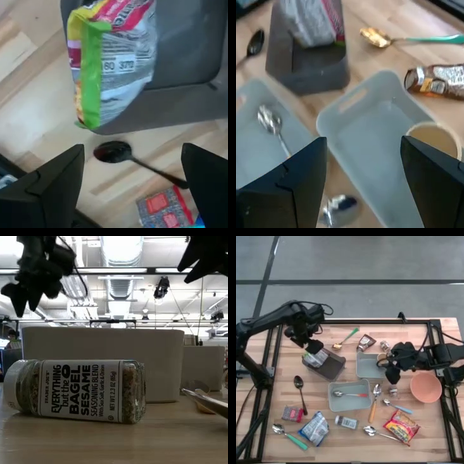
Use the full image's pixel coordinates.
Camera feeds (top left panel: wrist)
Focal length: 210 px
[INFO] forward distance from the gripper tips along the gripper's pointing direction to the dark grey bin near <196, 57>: 17.9 cm
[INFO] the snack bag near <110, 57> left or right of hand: left
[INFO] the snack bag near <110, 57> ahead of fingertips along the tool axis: 5.5 cm
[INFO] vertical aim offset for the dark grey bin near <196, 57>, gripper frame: 3.7 cm up
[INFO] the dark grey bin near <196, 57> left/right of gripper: right
